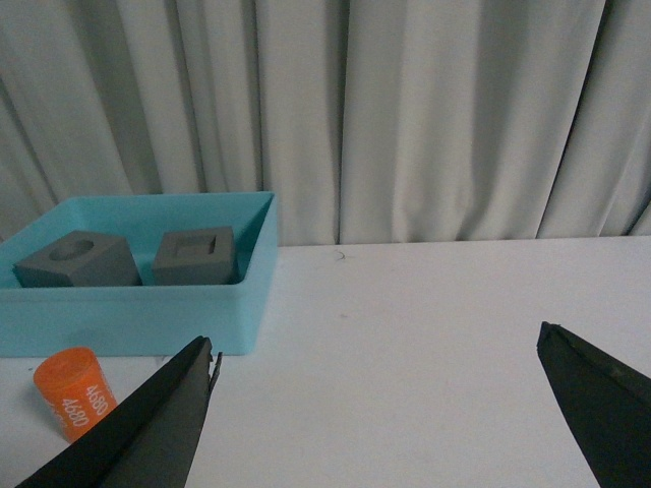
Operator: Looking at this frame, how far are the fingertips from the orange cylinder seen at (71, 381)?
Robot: That's about 334 millimetres.
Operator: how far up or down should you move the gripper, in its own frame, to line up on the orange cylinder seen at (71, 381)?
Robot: You'd move 194 millimetres down.
